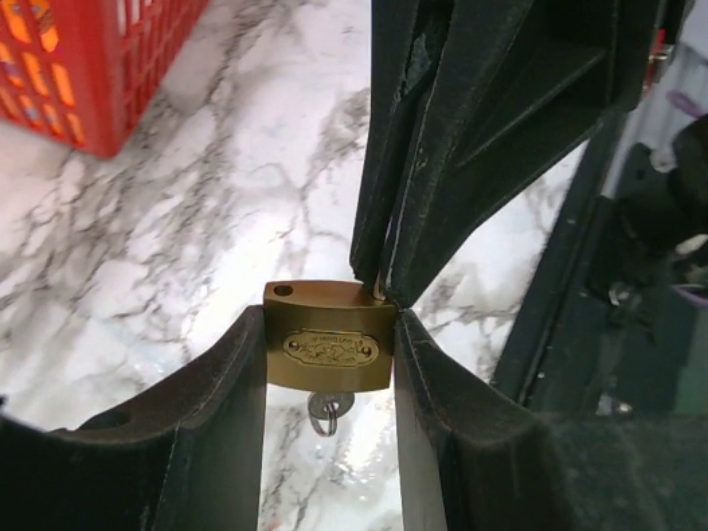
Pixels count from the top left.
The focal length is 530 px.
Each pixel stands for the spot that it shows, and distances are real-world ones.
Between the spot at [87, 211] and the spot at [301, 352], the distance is 10.8 in.
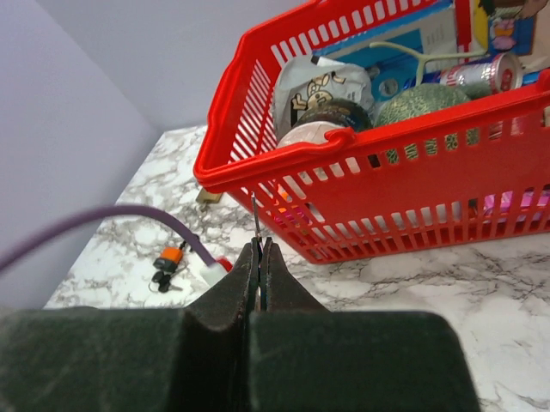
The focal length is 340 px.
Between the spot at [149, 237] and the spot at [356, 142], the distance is 22.7 in.
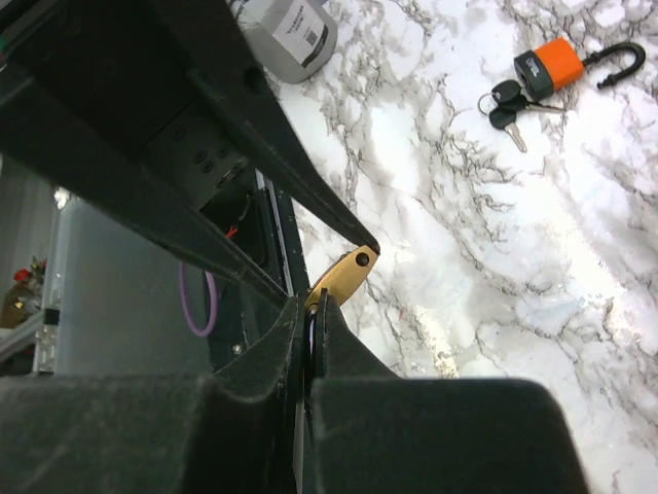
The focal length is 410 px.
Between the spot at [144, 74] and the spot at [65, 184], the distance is 1.7 in.
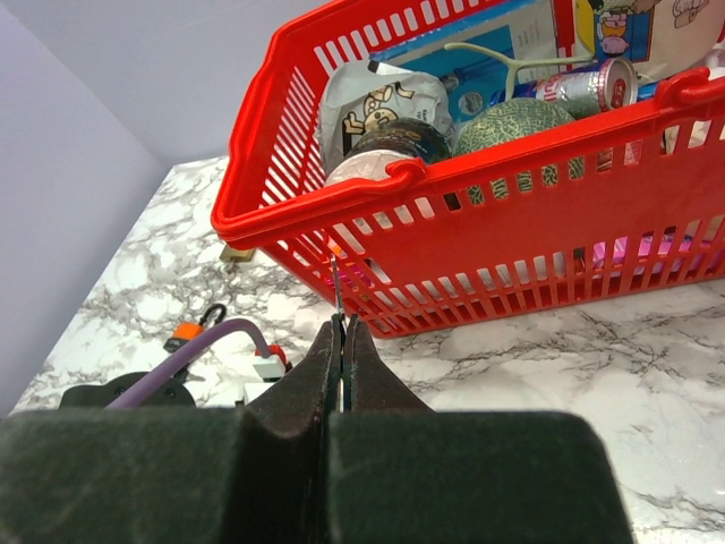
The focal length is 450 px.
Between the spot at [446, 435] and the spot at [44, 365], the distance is 35.3 in.
